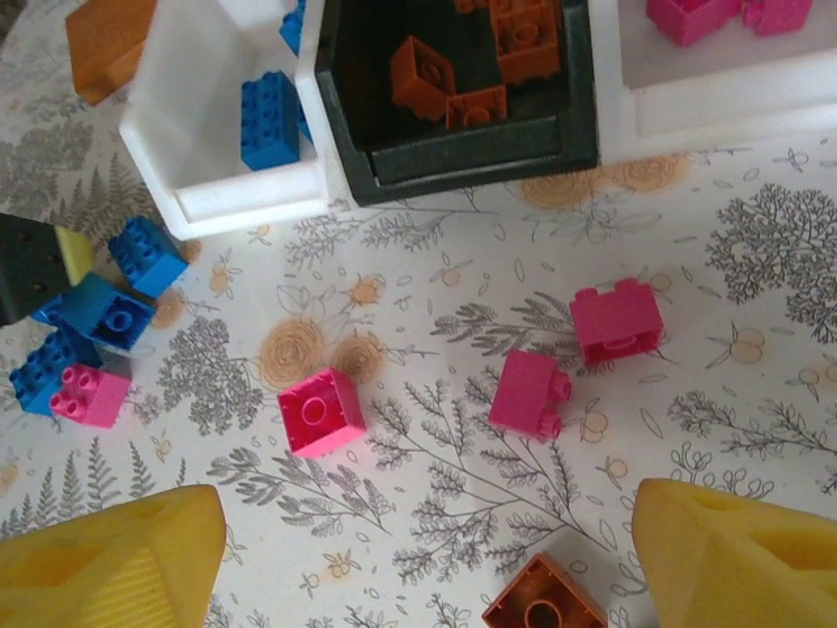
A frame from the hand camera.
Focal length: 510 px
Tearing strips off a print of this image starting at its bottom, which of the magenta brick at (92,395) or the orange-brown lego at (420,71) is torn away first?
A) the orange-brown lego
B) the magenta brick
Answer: B
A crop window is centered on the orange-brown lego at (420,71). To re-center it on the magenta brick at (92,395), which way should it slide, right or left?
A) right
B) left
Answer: B
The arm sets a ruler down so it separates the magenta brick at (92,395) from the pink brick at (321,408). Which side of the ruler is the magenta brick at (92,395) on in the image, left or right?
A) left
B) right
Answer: A
